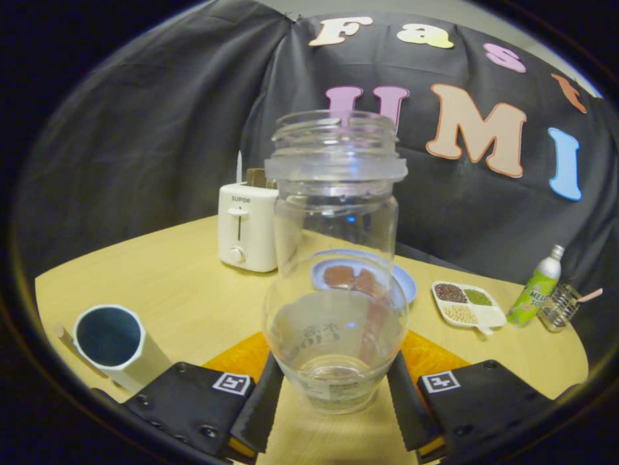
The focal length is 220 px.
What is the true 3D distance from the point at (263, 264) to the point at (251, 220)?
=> 3.7 inches.
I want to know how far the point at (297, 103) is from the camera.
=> 30.8 inches.
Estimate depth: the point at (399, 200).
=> 25.8 inches.
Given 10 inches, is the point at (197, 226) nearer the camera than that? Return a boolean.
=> False
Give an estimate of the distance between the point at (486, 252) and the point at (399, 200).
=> 13.9 inches.
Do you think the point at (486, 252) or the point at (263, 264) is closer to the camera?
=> The point at (263, 264).
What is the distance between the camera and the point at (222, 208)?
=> 15.0 inches.
